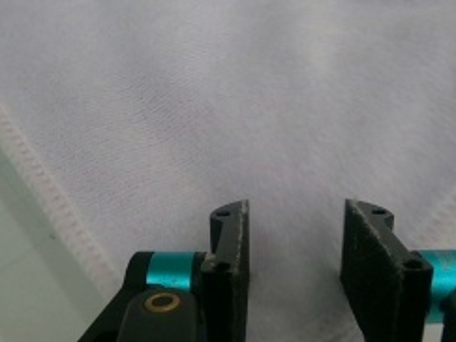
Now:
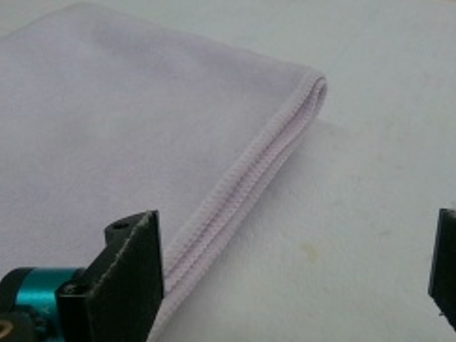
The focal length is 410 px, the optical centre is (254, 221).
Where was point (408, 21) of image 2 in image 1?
out of view
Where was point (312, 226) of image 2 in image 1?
out of view
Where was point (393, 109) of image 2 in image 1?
out of view
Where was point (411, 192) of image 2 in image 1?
out of view
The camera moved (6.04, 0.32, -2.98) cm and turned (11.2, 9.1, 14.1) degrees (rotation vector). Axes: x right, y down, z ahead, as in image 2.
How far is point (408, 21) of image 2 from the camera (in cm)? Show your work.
Same point in image 1: out of view, so can't triangulate
Depth by eye ≈ 32.6 cm
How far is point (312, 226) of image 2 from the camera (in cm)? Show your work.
Same point in image 1: out of view, so can't triangulate
Depth by eye ≈ 18.8 cm
